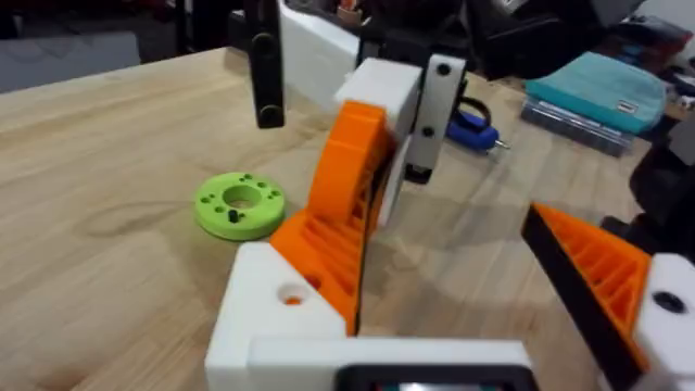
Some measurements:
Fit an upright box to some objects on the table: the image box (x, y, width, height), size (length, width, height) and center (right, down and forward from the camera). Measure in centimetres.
- green plastic ring: [195, 173, 90, 68]; [8.4, 8.0, 2.7]; [-10.7, 1.2, 39.5] cm

